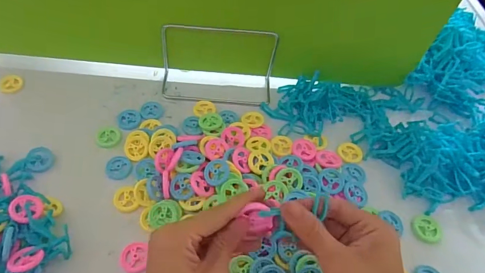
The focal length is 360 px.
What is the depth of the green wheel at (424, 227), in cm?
38.7
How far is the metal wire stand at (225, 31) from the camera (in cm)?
47.3
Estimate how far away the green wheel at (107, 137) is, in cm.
44.4
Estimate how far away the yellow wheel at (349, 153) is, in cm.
44.3
